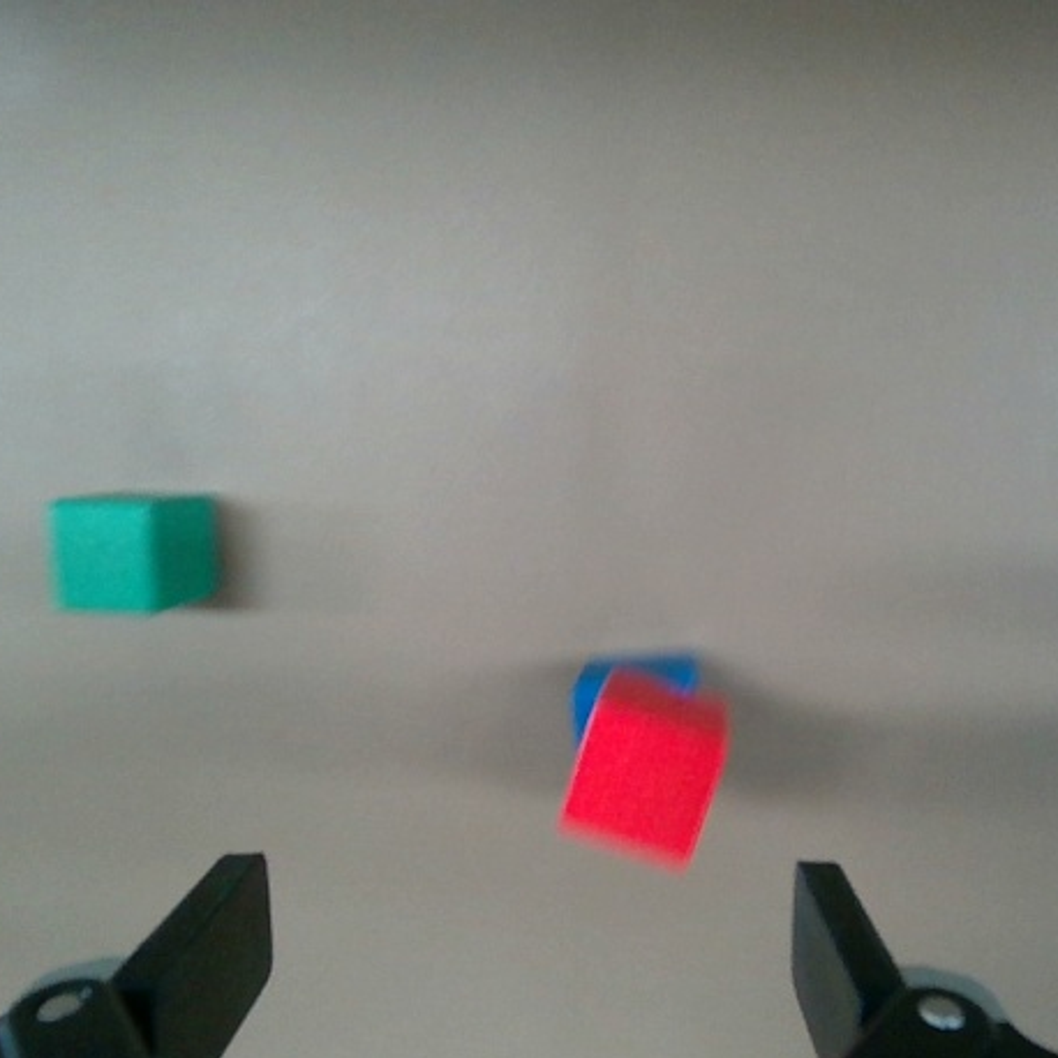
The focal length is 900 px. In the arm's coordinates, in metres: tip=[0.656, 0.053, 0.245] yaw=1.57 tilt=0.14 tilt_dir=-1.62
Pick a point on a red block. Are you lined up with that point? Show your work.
Red block: pixel (645, 765)
Going straight down, the gripper lands at: (648, 629)
Gap right in the picture ≈ 0.006 m
Gap up in the picture ≈ -0.031 m
Picture right, in the arm's axes = (cos(yaw), sin(yaw)) = (cos(1.57), sin(1.57)) = (0.001, 1.000)
Picture up, in the arm's axes = (-sin(yaw), cos(yaw)) = (-1.000, 0.001)
Move = gap right · picture right + gap up · picture up = 0.006 · (0.001, 1.000) + (-0.031) · (-1.000, 0.001) = (0.031, 0.006) m
Target = tip + move = (0.656, 0.053) + (0.031, 0.006) = (0.687, 0.059) m
Distance to move = √(0.031² + 0.006²) = 0.032 m
Lined up (within 0.02 m)? 0.032 ≥ 0.02, so no
